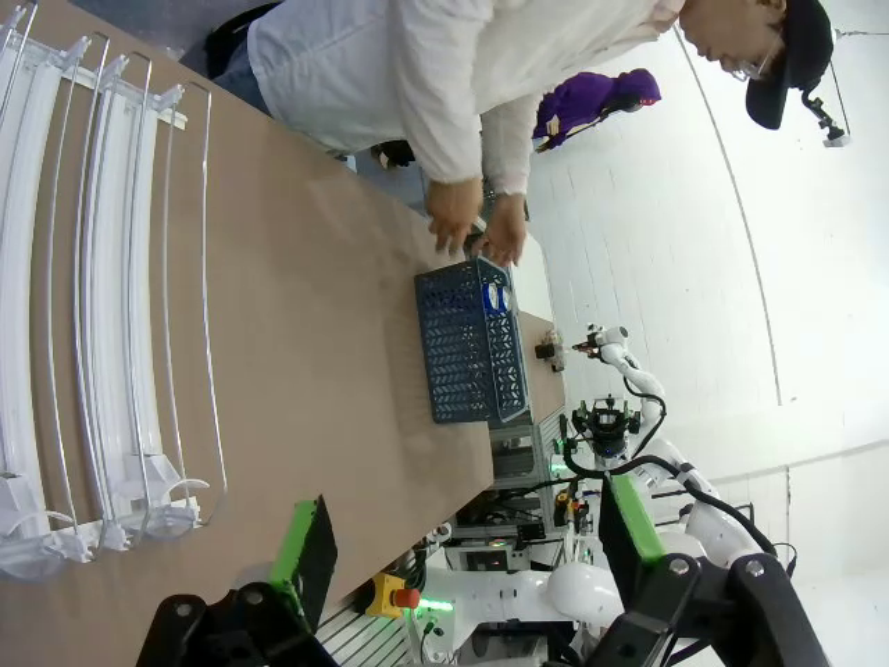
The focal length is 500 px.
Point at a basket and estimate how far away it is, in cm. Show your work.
Position in the image: (470, 341)
Edges: (460, 264), (482, 419)
Size in the image = √((482 − 460)² + (419 − 264)²) = 157 px
True size ≈ 27.2 cm
Depth = focal length × true size / size in the image = 500 × 27.2 / 157 = 86.6 cm
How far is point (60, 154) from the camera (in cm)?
27.6
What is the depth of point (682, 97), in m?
4.25
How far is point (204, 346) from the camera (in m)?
0.42
